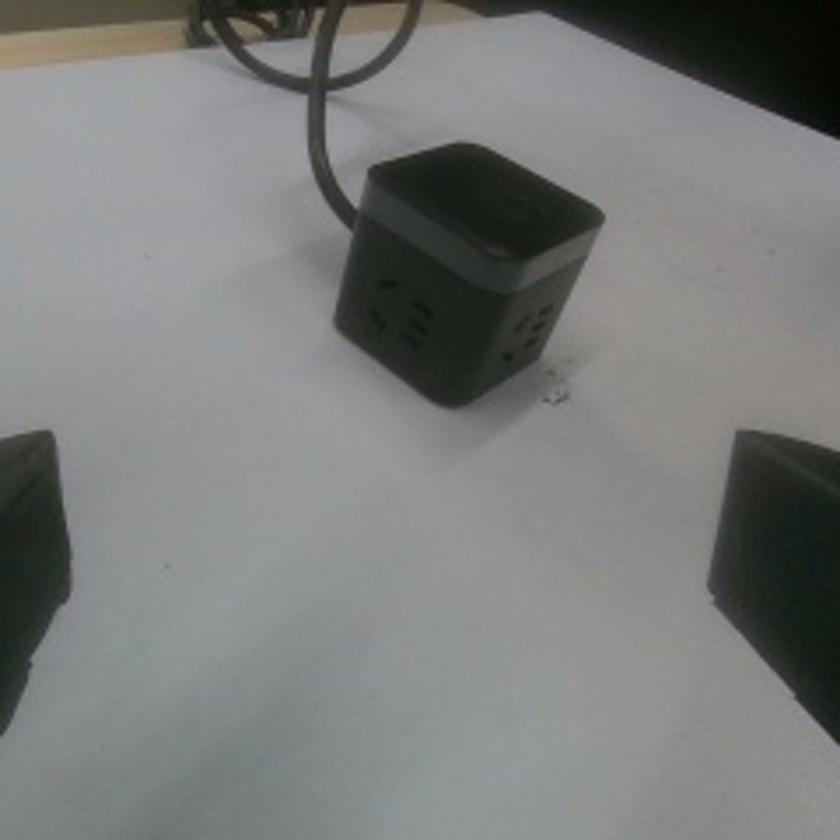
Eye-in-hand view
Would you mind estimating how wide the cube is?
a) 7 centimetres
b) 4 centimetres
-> a
